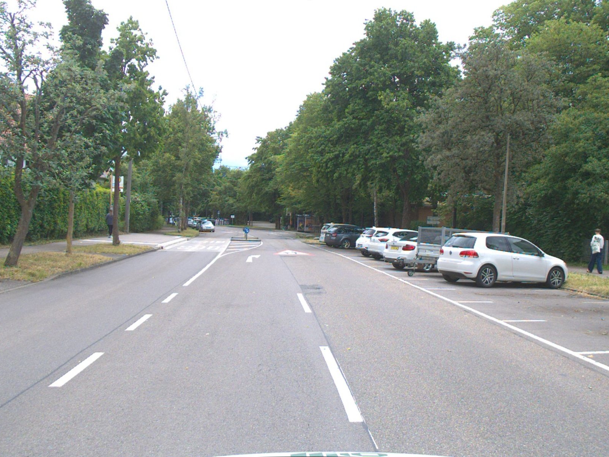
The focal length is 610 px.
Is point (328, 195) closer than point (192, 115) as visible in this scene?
No

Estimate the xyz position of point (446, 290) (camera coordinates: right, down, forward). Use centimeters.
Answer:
(361, 149, 1559)

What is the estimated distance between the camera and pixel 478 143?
24.4m

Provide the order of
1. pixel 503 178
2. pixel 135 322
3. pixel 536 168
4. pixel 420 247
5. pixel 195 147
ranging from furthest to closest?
pixel 195 147
pixel 536 168
pixel 503 178
pixel 420 247
pixel 135 322

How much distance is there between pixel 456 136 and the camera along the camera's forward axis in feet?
87.7

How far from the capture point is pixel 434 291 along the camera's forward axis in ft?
49.3

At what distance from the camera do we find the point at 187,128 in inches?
2160

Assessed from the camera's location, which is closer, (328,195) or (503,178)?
(503,178)

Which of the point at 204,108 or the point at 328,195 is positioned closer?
the point at 204,108

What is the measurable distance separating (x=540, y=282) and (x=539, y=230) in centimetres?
1721

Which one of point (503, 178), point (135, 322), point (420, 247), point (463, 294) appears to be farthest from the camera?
point (503, 178)

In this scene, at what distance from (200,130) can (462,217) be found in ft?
92.5

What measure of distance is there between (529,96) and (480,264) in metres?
11.7

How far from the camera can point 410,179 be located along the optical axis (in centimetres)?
3869

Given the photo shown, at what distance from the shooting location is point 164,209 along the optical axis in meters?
77.4

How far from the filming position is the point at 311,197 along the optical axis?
227ft

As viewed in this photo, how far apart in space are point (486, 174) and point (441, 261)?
32.9ft

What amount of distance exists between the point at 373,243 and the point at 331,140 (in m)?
11.6

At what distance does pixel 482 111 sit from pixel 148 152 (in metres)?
15.0

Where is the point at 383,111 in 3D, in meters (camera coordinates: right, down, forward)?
(4.73, -6.68, 36.93)

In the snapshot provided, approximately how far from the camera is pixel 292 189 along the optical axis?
7796cm

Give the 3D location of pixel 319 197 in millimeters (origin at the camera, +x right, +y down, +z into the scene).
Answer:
(1465, -2901, 59693)

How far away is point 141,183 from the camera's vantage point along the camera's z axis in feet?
181
